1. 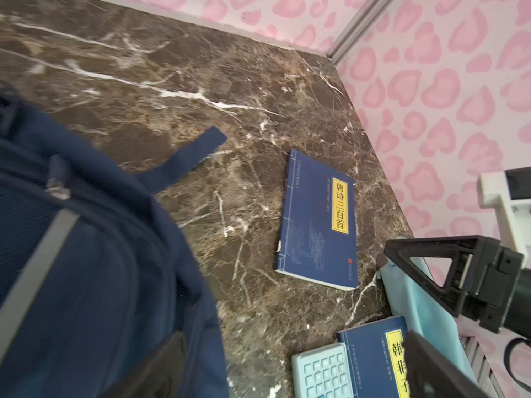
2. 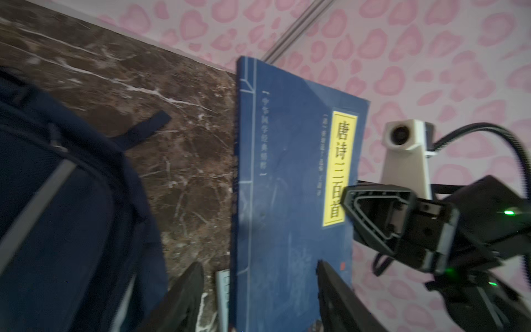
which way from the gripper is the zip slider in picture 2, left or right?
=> left
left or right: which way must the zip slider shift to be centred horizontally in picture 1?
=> right
